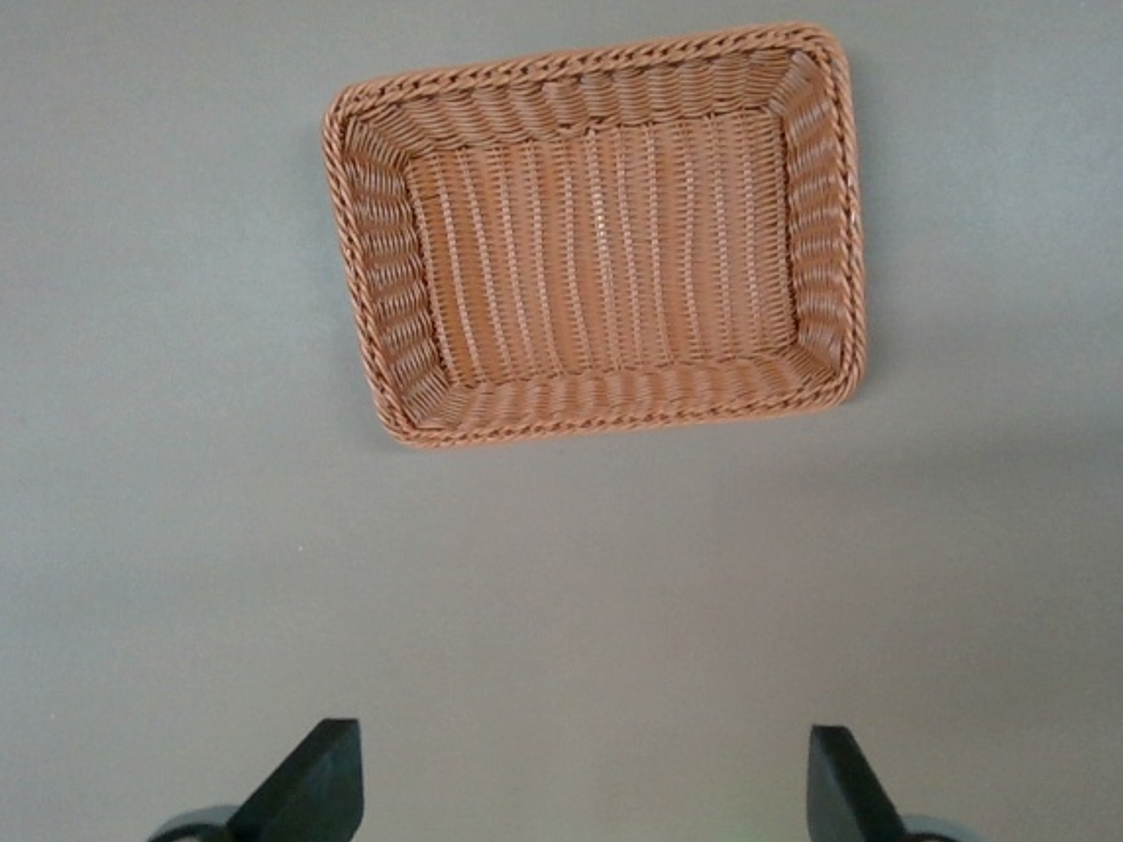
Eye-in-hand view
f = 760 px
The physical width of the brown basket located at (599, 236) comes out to 24.2 centimetres.
